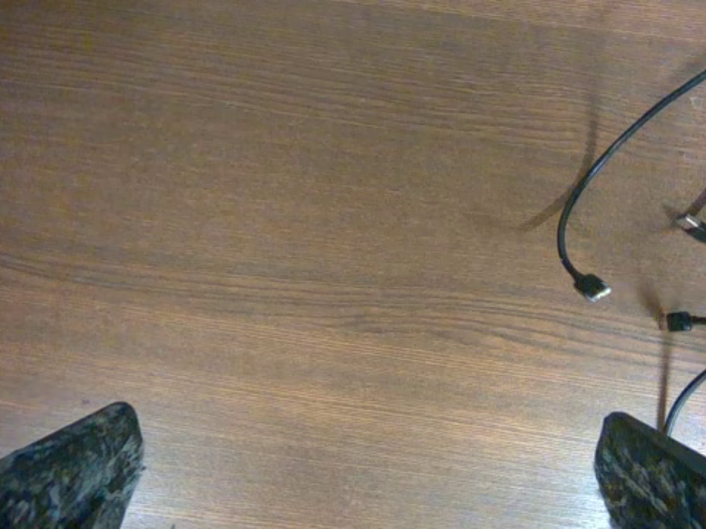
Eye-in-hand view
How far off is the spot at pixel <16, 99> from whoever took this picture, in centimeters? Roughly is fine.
Estimated at 42 cm.

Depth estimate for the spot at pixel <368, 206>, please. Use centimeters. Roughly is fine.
40 cm.

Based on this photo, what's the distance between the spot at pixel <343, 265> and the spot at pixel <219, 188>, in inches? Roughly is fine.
They're about 5 in apart.

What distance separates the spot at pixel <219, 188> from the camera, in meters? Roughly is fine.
0.41 m from the camera.

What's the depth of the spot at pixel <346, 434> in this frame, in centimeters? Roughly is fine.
It's roughly 39 cm from the lens.

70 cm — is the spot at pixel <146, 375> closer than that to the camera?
Yes.

